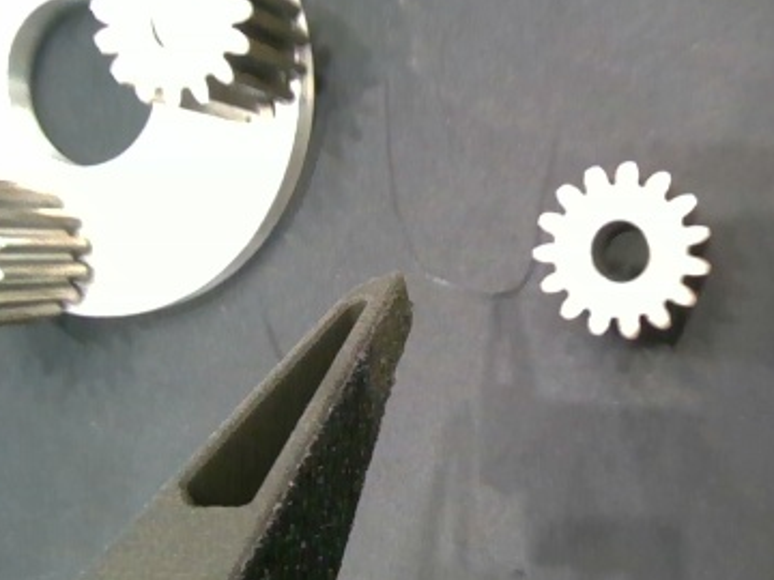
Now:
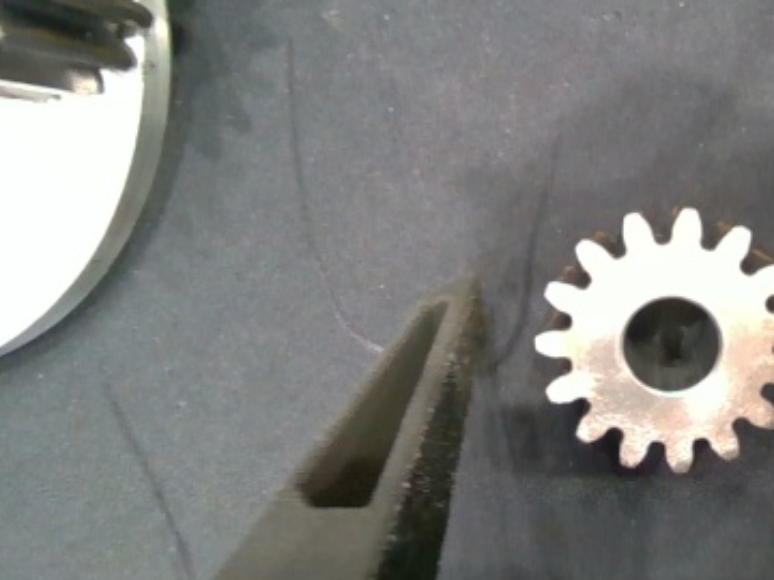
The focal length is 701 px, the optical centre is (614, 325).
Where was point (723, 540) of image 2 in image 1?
[681, 416]
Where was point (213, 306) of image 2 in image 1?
[334, 256]
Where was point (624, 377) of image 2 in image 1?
[591, 274]
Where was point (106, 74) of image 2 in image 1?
[277, 104]
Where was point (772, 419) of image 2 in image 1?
[690, 299]
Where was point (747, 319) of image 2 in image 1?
[669, 232]
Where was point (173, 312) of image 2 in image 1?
[308, 262]
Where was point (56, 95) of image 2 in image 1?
[249, 118]
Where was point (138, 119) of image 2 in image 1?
[294, 135]
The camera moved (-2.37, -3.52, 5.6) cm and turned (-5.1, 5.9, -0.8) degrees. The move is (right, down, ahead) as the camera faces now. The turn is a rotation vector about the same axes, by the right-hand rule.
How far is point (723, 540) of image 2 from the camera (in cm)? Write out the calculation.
Same point in image 1: (681, 416)
Lens distortion: small
Without the rotation = (681, 416) rotated by (5.1, -5.9, 0.8) degrees = (608, 353)
Parallax in y = 353 - 540 = -187 px
Pixels from centre = 353 - 325 = 28 px
Depth = (focal length · move down - pixels from centre · move ahead) / parallax = (701 · (-3.52) - 28 · 5.6) / (-187) = (-2467.52 - 156.8) / (-187) = -2624.32 / (-187) = 14.0 cm
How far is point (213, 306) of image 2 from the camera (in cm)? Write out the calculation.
Same point in image 1: (334, 256)
Lens distortion: small
Without the rotation = (334, 256) rotated by (5.1, -5.9, 0.8) degrees = (243, 183)
Parallax in y = 183 - 306 = -123 px
Pixels from centre = 183 - 325 = -142 px
Depth = (focal length · move down - pixels from centre · move ahead) / parallax = (701 · (-3.52) - (-142) · 5.6) / (-123) = (-2467.52 - (-795.2)) / (-123) = -1672.32 / (-123) = 13.6 cm
